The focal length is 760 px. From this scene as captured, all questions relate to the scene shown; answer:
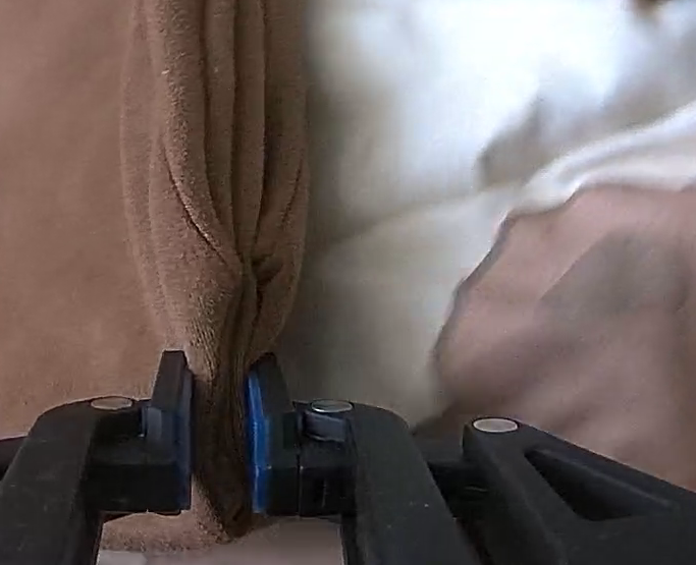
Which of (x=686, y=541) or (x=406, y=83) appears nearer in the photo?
(x=686, y=541)

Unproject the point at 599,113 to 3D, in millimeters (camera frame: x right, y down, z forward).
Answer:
(59, -37, 166)

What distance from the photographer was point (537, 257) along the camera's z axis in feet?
0.555

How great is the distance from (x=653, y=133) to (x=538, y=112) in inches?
1.13

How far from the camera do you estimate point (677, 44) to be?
156 mm

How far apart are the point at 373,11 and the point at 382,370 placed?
0.329ft

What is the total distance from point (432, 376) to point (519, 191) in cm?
4.8

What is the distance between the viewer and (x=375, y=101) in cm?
19.8

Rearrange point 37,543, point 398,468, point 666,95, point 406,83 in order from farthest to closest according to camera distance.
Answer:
point 406,83 > point 666,95 > point 398,468 > point 37,543

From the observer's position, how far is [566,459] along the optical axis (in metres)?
0.088

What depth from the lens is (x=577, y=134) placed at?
169 mm

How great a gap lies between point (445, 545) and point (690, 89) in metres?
0.131

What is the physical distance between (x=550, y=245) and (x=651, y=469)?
0.183 feet

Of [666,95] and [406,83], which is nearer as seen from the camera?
[666,95]

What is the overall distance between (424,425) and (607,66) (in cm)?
9.4

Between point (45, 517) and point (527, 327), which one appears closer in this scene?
point (45, 517)

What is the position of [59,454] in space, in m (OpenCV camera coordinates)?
(-0.032, 0.020, 0.081)

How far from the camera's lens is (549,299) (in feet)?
0.547

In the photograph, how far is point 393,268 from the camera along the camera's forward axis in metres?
0.187

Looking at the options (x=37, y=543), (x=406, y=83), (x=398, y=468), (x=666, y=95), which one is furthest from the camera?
(x=406, y=83)

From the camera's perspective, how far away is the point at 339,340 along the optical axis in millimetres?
190

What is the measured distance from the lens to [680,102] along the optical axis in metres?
0.159

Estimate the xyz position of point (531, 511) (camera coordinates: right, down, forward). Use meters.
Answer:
(0.020, 0.024, 0.076)
